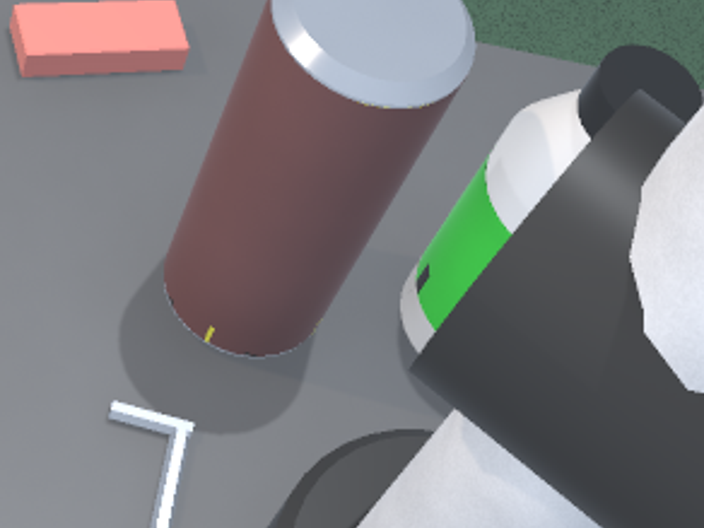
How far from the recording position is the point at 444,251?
46.8 centimetres

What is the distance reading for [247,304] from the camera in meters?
0.444

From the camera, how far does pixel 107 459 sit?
439 millimetres

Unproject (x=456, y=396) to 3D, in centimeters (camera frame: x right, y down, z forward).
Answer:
(2.1, 2.6, 30.3)

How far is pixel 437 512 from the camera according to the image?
13.87 inches

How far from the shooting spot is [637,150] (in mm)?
288

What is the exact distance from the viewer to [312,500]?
413 millimetres

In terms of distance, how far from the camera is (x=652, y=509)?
28.6 centimetres

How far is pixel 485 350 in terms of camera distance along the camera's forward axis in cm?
28.8

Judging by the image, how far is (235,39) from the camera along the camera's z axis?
0.541 metres
